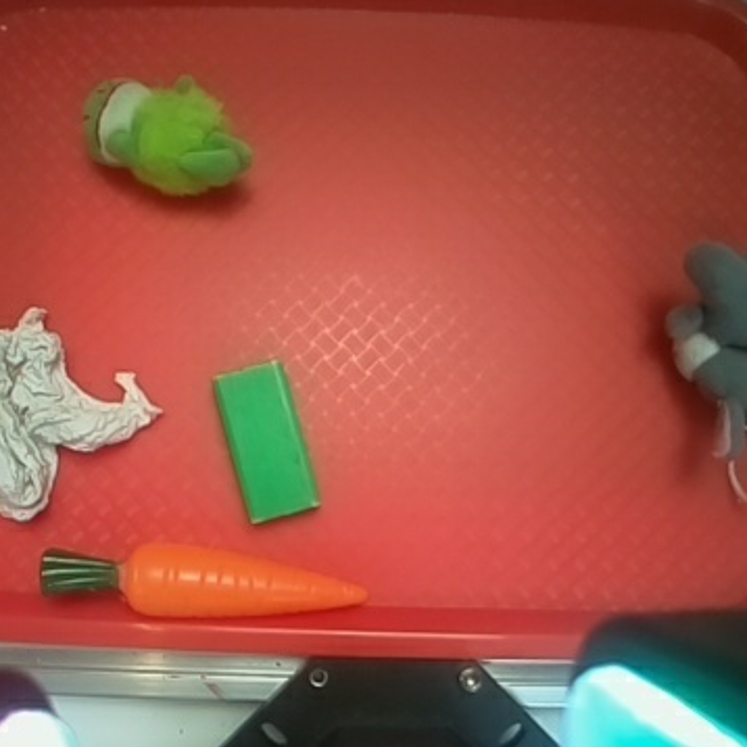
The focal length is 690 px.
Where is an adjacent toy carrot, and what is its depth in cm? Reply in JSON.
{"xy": [215, 579], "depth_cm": 26.5}
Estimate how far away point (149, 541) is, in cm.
28.2
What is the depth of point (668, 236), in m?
0.30
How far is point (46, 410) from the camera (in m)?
0.27
